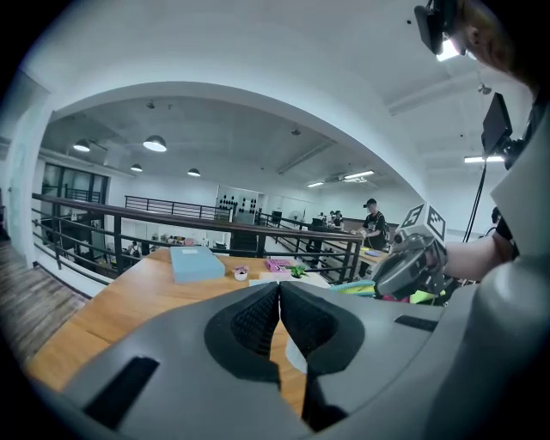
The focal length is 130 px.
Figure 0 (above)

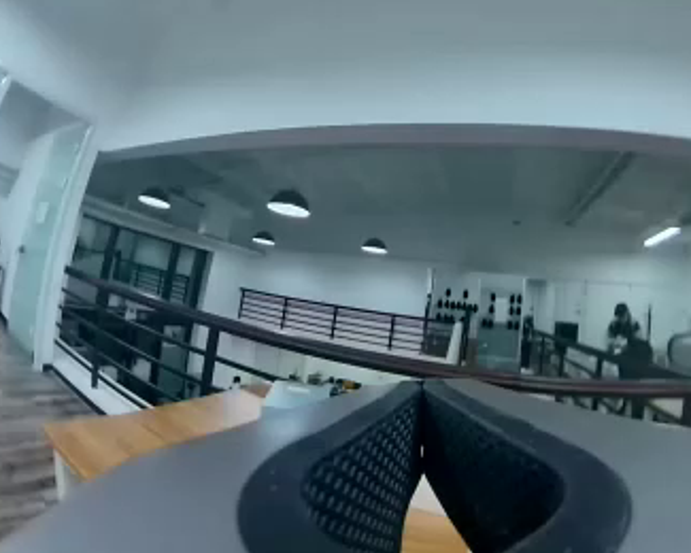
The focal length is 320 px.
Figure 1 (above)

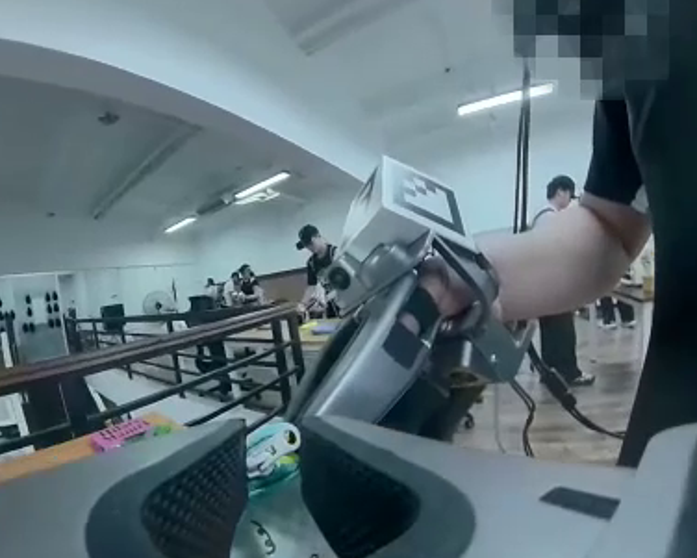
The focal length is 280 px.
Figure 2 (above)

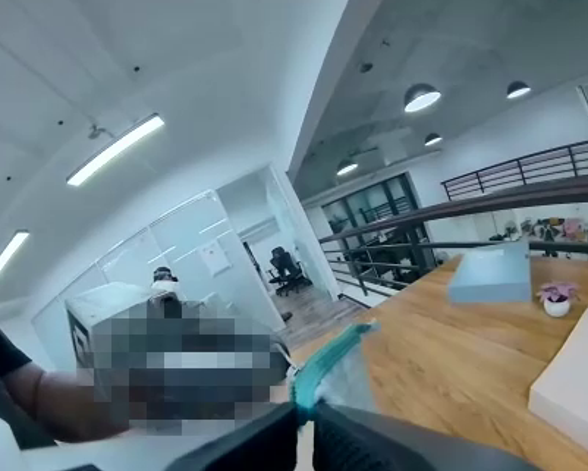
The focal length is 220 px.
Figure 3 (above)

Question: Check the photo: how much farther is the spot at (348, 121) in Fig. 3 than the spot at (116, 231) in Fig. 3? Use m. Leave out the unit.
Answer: 2.13

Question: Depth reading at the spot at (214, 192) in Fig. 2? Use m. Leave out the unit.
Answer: 5.32

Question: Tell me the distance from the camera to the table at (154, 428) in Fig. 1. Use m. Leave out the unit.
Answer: 0.89

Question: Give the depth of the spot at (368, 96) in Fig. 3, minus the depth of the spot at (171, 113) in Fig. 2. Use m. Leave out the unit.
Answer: 3.12

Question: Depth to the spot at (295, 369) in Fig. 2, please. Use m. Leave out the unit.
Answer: 1.66

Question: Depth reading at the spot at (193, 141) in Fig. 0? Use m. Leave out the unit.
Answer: 4.03

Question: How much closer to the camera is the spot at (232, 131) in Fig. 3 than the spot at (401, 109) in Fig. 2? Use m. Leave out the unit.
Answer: 0.63

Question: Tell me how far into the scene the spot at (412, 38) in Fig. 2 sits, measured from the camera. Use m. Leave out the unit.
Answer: 2.49

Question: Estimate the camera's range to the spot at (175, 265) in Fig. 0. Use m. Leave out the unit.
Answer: 0.49

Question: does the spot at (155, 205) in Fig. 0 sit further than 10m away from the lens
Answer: no

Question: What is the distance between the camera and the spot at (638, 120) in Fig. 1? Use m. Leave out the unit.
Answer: 0.99

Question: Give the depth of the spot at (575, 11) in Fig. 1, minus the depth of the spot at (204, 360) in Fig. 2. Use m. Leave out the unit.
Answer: -1.24

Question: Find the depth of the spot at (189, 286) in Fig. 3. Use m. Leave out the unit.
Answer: 3.03

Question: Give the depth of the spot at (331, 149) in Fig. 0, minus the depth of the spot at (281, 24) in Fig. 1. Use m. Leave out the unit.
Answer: 1.68

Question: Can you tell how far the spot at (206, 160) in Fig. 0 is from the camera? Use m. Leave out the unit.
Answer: 5.39

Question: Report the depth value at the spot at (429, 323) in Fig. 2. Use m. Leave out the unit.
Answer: 0.16

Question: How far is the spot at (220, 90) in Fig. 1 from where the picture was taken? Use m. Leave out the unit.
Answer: 2.11

